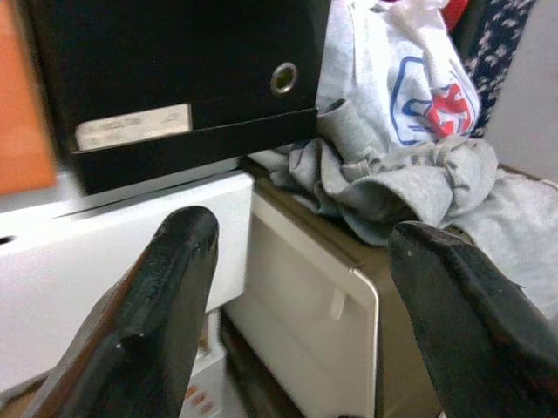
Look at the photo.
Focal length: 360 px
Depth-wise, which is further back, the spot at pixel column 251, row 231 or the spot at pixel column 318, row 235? The spot at pixel column 251, row 231.
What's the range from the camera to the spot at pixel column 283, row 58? Looks like 29 centimeters.
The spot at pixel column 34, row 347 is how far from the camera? 29 centimeters or so.
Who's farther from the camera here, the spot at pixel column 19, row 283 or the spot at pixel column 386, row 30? The spot at pixel column 386, row 30 is farther.
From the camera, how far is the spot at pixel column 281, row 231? Roughly 32 centimeters.
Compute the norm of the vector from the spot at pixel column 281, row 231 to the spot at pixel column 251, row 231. The distance is about 6 centimeters.
